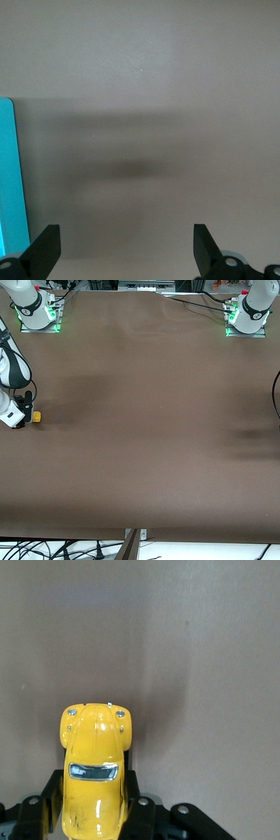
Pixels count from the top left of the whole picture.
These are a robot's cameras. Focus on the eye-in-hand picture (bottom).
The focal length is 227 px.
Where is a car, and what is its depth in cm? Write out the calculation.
Pixel: (94, 770)
Opposite edges: (63, 771), (124, 771)
Size in the image = 124 - 63 = 61 px
Physical size ≈ 3.6 cm
Depth = focal length * physical size / size in the image = 227 * 3.6 / 61 = 13.4 cm
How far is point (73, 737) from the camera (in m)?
0.137
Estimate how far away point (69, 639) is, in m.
0.157
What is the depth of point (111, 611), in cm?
15.1
